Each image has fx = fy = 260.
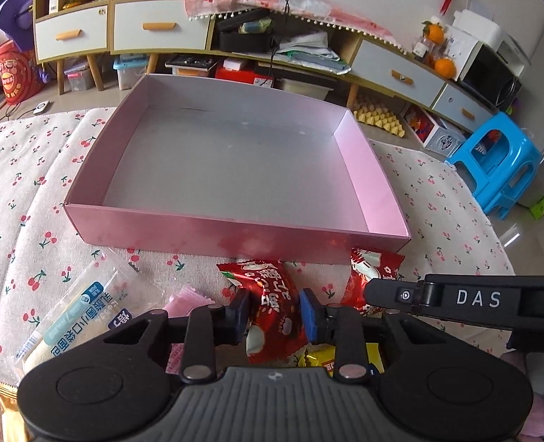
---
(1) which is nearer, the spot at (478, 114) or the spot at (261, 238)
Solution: the spot at (261, 238)
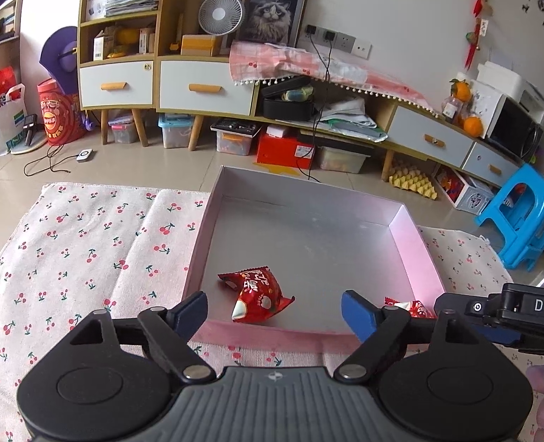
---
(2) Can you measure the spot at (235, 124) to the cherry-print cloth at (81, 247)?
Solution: 0.845 metres
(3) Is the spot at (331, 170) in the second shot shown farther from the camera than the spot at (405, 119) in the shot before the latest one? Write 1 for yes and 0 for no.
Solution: 0
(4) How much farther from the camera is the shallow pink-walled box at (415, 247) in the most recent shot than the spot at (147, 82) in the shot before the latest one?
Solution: 0.048 metres
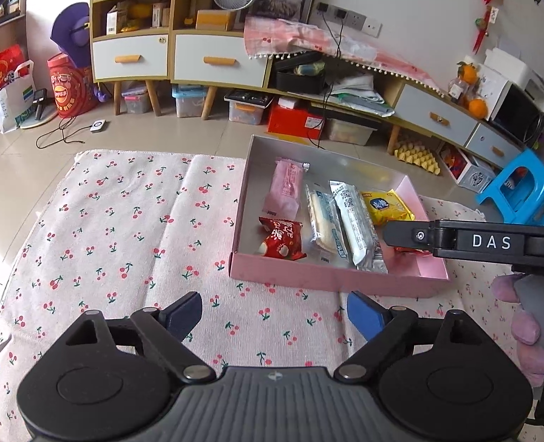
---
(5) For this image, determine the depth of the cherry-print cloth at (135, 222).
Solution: 0.270 metres
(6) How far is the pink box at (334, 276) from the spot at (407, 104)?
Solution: 1.005 metres
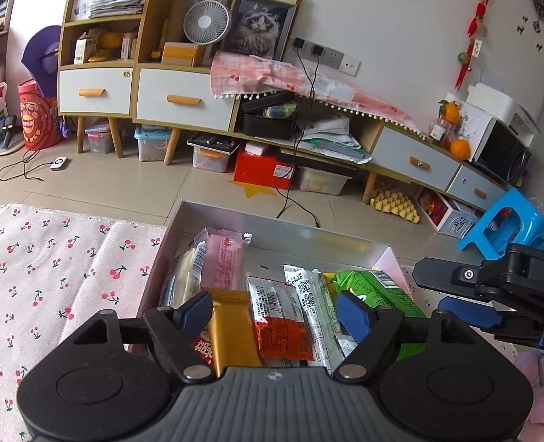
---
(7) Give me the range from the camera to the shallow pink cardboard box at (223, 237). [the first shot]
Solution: 0.161 metres
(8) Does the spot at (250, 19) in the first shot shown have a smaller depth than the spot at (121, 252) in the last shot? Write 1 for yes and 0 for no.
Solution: 0
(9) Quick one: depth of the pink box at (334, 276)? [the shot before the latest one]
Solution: 0.237 metres
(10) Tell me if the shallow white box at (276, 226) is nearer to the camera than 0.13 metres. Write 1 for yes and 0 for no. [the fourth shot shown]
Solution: 0
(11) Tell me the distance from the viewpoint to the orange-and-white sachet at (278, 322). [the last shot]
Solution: 0.185 metres
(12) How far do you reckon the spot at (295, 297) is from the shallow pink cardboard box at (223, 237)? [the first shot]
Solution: 0.057 metres
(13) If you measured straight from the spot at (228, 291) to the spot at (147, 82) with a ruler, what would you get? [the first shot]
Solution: 0.238 metres
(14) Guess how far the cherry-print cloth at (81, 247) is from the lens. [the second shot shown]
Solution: 0.230 metres
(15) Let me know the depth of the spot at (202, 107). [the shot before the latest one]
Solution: 1.037 metres
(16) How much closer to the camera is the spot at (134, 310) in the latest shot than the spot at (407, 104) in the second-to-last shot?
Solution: 0.724 metres
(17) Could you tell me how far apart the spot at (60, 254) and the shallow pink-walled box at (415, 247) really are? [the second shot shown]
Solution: 0.410 metres
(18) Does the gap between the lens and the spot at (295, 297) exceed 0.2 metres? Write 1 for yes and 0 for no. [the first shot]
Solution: 0
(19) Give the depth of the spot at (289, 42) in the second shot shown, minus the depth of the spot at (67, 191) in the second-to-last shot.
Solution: 0.657 metres
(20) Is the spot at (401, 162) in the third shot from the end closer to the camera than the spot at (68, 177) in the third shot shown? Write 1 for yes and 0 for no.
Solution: 0
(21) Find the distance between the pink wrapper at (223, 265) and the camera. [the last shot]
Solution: 0.225 metres
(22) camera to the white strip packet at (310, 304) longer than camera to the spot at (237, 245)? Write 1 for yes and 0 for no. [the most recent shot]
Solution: 0
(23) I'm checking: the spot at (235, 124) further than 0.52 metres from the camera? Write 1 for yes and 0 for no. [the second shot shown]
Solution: 1
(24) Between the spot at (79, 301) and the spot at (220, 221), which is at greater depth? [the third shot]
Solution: the spot at (220, 221)
